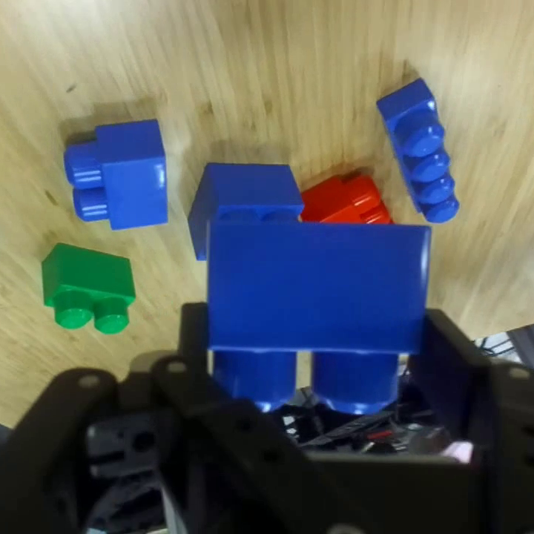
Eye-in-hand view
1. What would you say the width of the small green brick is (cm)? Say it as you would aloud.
seven centimetres
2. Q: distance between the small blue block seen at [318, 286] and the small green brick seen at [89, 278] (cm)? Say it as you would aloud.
twenty-eight centimetres
